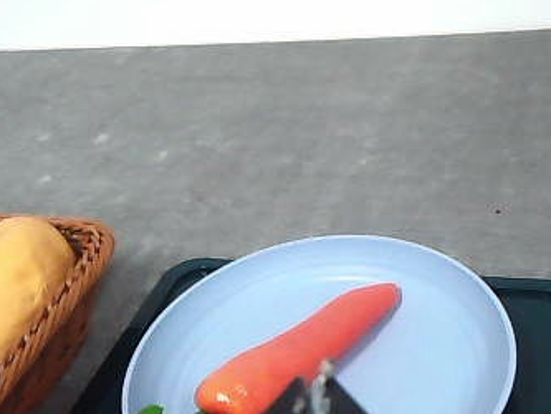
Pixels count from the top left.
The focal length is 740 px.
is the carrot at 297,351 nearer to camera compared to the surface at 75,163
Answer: Yes.
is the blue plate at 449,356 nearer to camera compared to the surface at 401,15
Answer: Yes.
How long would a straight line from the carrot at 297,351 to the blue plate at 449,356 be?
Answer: 8.2 cm.
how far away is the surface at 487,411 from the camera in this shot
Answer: 32.9 cm.
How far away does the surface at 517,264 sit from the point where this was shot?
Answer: 44.7 cm.
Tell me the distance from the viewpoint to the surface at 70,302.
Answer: 40.5 cm.
